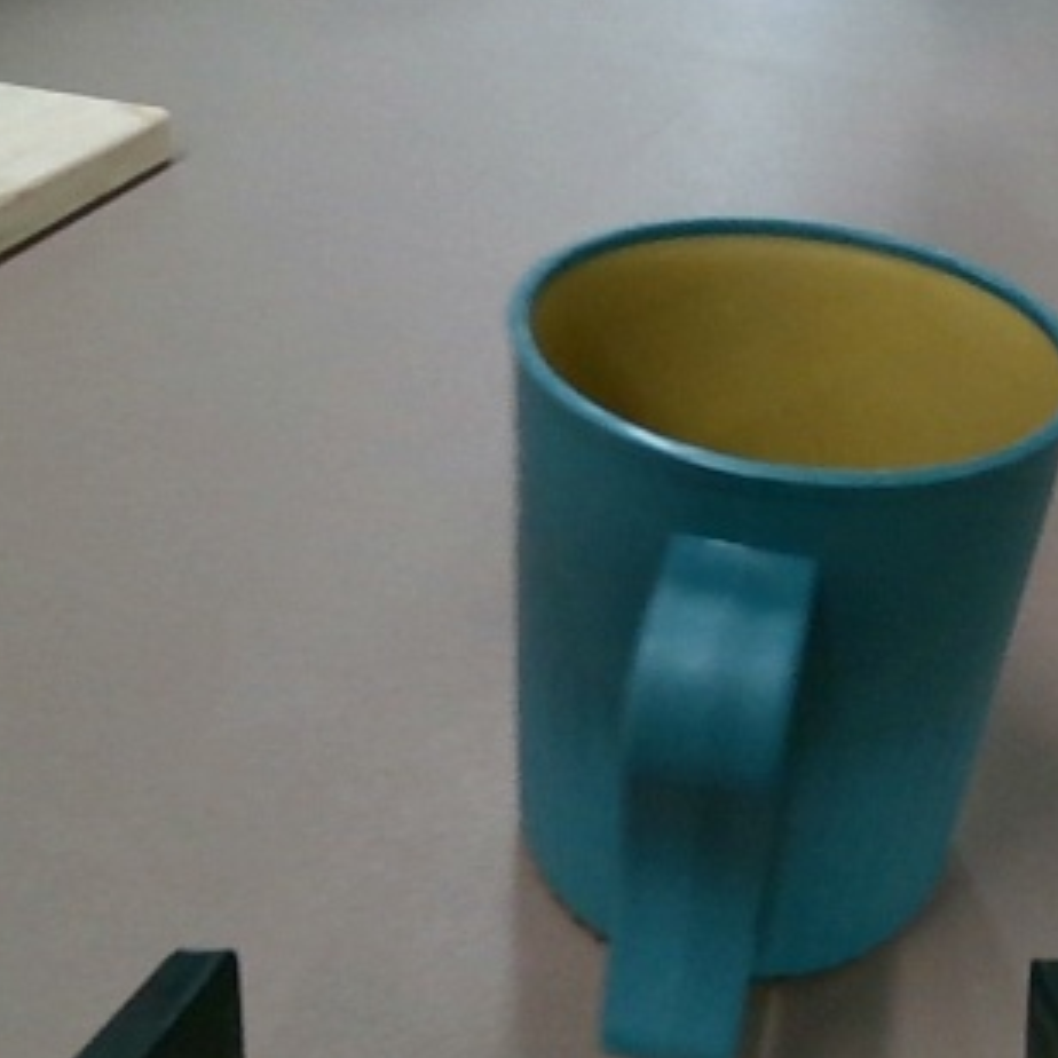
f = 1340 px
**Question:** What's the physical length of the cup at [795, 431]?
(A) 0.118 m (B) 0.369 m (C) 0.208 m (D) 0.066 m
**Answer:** A

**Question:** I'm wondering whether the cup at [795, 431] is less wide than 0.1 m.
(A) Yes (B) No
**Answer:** A

